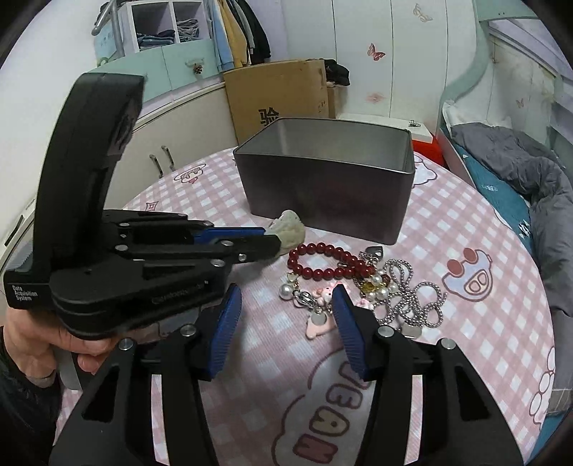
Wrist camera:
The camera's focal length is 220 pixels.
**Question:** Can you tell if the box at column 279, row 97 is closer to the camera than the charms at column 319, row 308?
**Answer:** no

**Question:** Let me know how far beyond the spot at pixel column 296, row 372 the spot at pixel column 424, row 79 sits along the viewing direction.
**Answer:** 0.895m more distance.

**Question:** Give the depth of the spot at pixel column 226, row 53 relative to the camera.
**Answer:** 0.872m.

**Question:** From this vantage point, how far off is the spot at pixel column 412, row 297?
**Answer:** Depth: 0.132m.

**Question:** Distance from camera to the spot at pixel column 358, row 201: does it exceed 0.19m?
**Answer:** no

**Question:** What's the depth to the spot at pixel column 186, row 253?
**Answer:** I'd estimate 0.103m.

